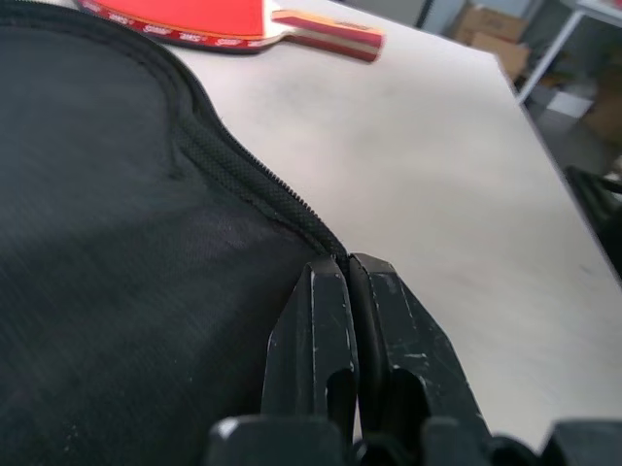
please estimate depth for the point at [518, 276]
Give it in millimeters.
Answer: about 197 millimetres
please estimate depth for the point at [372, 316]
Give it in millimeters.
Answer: about 69 millimetres
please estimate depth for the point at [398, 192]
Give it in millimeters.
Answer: about 223 millimetres
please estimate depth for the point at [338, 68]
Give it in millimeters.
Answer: about 335 millimetres
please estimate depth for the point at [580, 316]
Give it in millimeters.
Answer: about 186 millimetres
